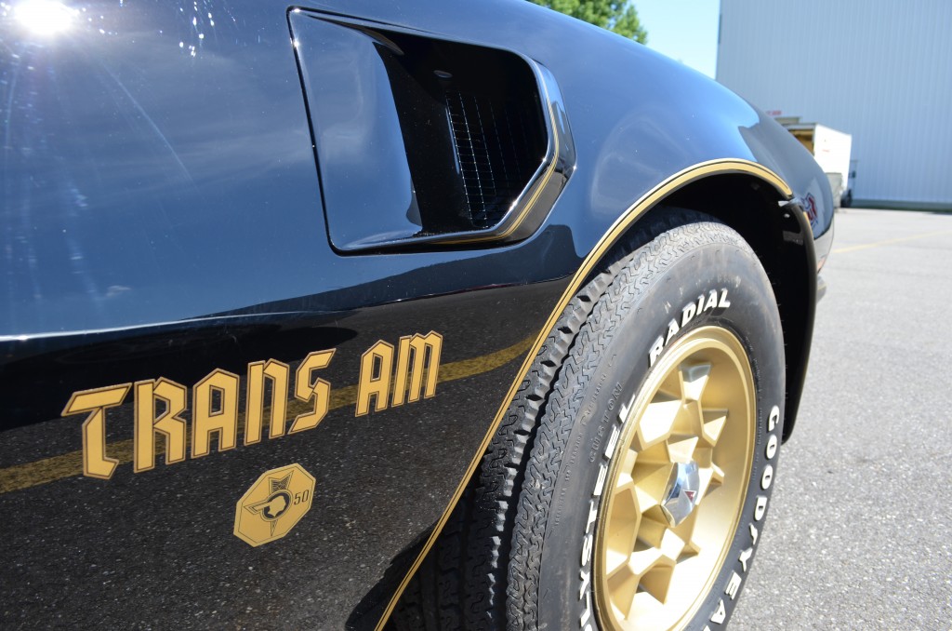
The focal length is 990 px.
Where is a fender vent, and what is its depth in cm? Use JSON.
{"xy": [429, 135], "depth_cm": 81.7}
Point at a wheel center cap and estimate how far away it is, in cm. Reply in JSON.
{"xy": [681, 491], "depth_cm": 112.3}
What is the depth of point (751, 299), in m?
1.12
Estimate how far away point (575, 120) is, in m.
0.90
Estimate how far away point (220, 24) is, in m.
0.71
